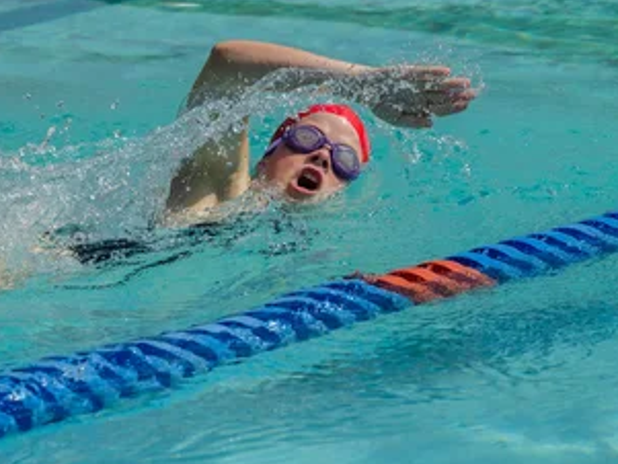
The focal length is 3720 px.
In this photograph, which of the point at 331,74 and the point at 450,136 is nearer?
the point at 331,74

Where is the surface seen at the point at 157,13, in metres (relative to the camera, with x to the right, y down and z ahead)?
(-0.50, -0.73, 12.33)

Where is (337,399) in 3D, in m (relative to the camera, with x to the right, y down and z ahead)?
(0.05, 0.31, 6.78)

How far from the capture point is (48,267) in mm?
8259

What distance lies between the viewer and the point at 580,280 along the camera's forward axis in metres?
8.06

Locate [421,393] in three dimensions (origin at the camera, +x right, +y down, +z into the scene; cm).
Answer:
(21, 30, 686)

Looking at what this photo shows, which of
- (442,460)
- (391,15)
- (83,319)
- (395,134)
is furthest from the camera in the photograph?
(391,15)

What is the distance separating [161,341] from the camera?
7014 mm

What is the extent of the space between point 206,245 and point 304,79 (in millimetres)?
516

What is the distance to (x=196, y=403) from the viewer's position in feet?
22.2

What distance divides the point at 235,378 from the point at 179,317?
0.79 m

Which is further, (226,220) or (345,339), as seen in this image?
(226,220)

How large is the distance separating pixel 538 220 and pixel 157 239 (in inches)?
42.1

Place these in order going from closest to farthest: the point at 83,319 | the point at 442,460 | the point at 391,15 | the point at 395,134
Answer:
the point at 442,460 → the point at 83,319 → the point at 395,134 → the point at 391,15

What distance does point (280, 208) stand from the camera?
8.69 metres

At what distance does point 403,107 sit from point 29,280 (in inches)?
35.5

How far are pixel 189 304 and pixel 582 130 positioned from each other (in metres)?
2.61

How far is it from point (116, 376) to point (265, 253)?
1.87 metres

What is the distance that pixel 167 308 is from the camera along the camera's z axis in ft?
25.9

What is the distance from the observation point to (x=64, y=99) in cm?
1075

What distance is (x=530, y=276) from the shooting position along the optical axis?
7.96 metres

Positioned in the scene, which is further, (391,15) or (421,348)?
(391,15)

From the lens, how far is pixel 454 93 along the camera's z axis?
7.90 meters
